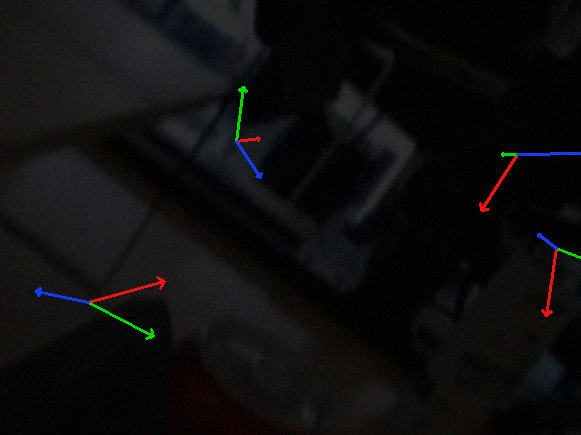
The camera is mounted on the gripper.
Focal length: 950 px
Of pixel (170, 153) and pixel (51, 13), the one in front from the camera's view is pixel (51, 13).
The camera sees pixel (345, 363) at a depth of 697 millimetres.
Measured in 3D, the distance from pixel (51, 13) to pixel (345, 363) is 363 millimetres.
